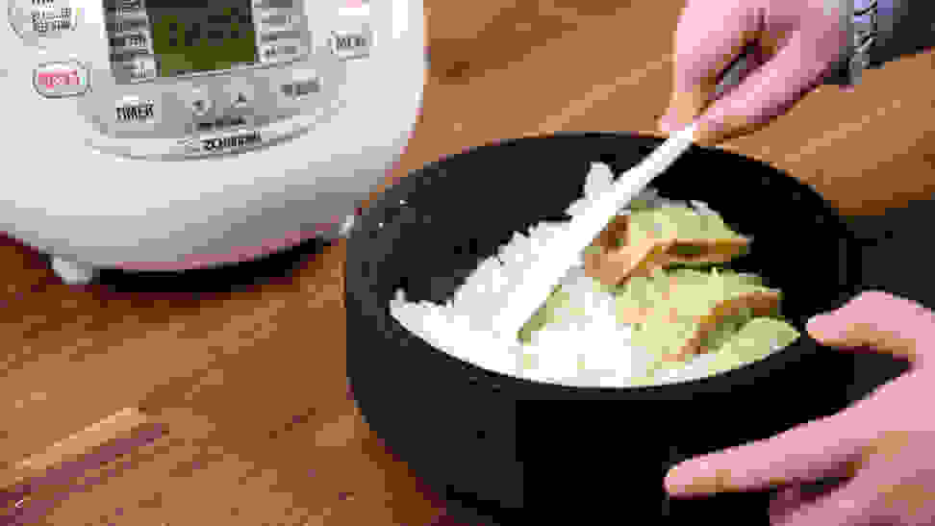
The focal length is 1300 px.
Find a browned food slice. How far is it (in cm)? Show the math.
Position in the image: (651, 252)
Edges: (584, 258), (747, 246)
Size in the image = √((747 - 584)² + (258 - 246)²) = 163 px
Physical size ≈ 7.3 cm
Distance from the camera = focal length · physical size / size in the image = 1300 · 7.3 / 163 = 58.2 cm
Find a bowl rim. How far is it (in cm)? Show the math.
Position in the image: (571, 389)
Edges: (348, 239), (852, 293)
Size in the image = √((852 - 348)² + (293 - 239)²) = 507 px
Physical size ≈ 17.7 cm
Distance from the camera = focal length · physical size / size in the image = 1300 · 17.7 / 507 = 45.4 cm
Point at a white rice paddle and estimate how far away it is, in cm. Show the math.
Position in the image: (583, 237)
Edges: (494, 331), (693, 123)
Size in the image = √((693 - 494)² + (331 - 123)²) = 288 px
Physical size ≈ 12.7 cm
Distance from the camera = focal length · physical size / size in the image = 1300 · 12.7 / 288 = 57.3 cm
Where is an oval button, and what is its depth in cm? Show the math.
Position in the image: (62, 79)
Edges: (33, 81), (89, 78)
Size in the image = √((89 - 33)² + (81 - 78)²) = 56 px
Physical size ≈ 2.4 cm
Distance from the camera = focal length · physical size / size in the image = 1300 · 2.4 / 56 = 55.7 cm
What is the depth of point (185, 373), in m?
0.58
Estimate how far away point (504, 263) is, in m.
0.61
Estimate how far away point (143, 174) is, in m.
0.57
